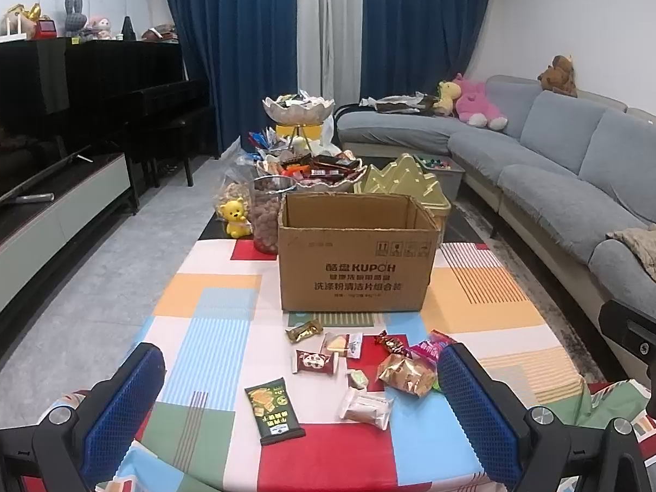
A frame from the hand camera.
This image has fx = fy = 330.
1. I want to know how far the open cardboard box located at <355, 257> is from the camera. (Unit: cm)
~47.2 centimetres
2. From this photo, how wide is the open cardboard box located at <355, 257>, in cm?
~23.1 centimetres
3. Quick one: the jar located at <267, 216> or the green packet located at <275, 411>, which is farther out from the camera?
the jar
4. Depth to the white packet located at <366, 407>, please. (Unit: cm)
~35.1 centimetres
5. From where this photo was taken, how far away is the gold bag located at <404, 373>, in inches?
~15.0 inches
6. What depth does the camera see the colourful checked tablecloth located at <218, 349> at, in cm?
~46.6 centimetres
